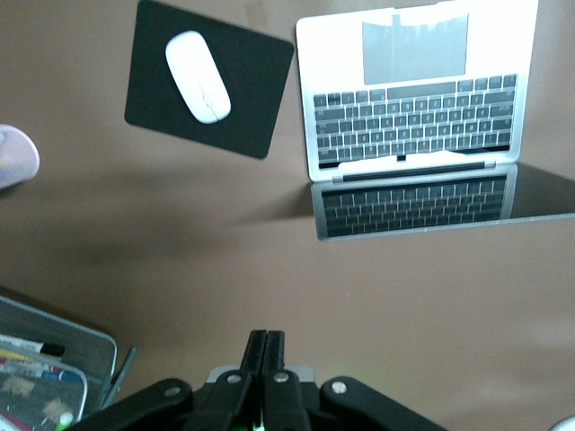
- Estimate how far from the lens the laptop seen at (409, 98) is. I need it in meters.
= 0.468
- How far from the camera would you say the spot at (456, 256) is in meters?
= 0.555
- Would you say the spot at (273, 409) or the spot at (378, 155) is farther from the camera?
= spot at (378, 155)
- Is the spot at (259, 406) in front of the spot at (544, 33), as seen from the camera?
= yes
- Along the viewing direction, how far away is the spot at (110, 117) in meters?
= 0.485
